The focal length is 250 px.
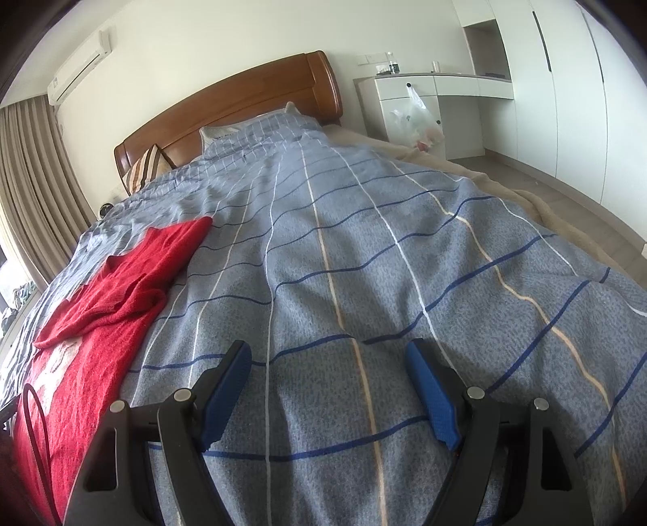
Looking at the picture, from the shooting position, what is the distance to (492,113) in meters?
1.413

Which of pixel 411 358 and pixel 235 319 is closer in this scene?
pixel 411 358

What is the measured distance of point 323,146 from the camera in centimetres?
42.0

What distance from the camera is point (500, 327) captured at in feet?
0.301

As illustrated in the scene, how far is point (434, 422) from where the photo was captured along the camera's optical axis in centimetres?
7.1

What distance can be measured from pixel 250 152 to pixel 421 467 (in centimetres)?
106.0

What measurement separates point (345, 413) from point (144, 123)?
223.2 centimetres

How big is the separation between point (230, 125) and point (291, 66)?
58.6 centimetres

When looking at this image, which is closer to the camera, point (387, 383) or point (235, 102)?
point (387, 383)

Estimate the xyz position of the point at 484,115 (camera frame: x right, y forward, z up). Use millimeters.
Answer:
(1394, 1524, 1443)

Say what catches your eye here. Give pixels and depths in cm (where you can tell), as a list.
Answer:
- plastic bag (416,117): 118.2 cm
- black cable (37,425)
- sweater (101,308)

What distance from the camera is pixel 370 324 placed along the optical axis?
11.6 centimetres

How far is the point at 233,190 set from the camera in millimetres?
394

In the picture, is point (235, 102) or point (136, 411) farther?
point (235, 102)

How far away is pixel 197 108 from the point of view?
4.128ft

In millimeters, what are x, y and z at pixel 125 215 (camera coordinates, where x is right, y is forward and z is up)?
(-1024, 932, 316)

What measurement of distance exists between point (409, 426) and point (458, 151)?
2.349 metres

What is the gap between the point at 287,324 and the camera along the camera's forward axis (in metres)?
0.128
